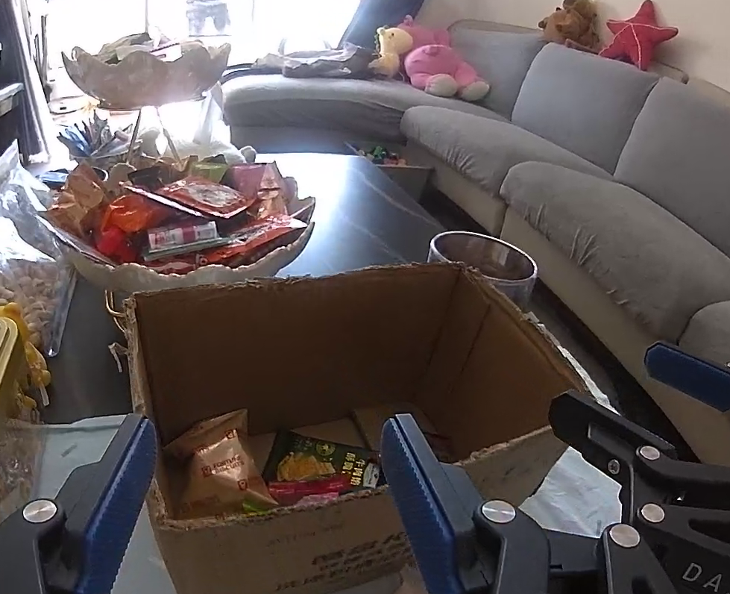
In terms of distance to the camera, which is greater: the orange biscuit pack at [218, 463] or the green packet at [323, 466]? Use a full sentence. Measured from the camera, the farther of the orange biscuit pack at [218, 463] and the green packet at [323, 466] is the green packet.
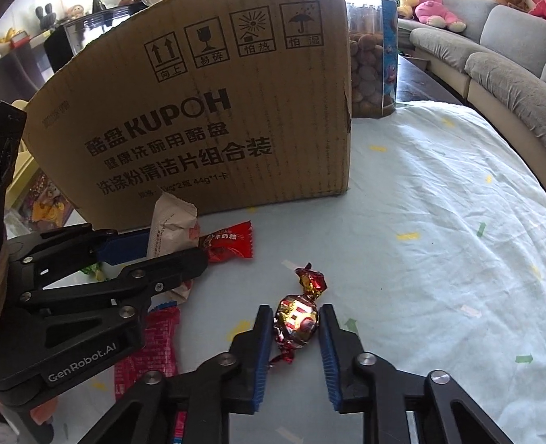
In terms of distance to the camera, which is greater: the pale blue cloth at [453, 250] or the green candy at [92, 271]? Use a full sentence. Measured from the camera, the farther of the pale blue cloth at [453, 250] and the green candy at [92, 271] is the green candy.
